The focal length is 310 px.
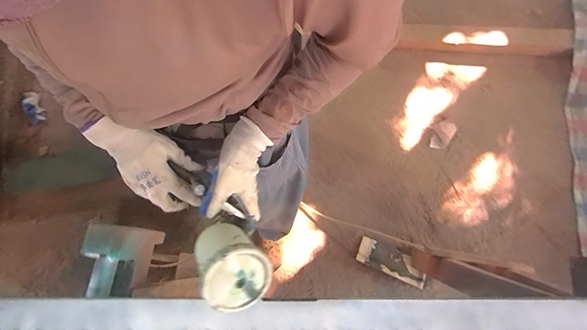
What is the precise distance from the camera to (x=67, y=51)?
225 millimetres

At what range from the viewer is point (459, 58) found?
141.4 cm

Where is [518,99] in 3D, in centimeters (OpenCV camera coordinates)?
(101.0, -29.5, 139.2)

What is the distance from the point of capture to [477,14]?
1463 millimetres

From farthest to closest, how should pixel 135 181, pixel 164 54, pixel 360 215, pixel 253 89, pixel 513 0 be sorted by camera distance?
pixel 513 0 → pixel 360 215 → pixel 135 181 → pixel 253 89 → pixel 164 54

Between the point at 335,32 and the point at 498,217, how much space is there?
4.463 feet

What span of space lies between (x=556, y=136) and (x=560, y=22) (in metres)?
0.530

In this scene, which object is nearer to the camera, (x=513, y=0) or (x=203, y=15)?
(x=203, y=15)

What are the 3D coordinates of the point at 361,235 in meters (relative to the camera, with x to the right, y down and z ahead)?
(0.278, 0.286, 1.264)

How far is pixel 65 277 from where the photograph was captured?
124.5 cm

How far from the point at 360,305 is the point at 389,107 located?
1030 mm

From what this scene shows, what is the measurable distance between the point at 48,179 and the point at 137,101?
56.16 inches

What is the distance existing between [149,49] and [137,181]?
10.16 inches

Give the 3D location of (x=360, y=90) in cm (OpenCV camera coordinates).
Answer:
(30.5, -33.7, 140.6)

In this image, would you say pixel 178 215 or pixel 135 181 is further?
pixel 178 215

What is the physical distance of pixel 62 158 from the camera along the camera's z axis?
1446mm

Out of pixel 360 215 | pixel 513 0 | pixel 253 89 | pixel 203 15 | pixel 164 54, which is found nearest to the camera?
pixel 203 15

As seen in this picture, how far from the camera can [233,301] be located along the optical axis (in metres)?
0.390

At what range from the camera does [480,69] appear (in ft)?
4.587

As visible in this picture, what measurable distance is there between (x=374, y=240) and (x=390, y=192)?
21.7cm

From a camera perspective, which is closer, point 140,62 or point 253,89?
point 140,62

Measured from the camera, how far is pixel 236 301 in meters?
0.391

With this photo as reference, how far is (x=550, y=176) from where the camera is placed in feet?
4.377
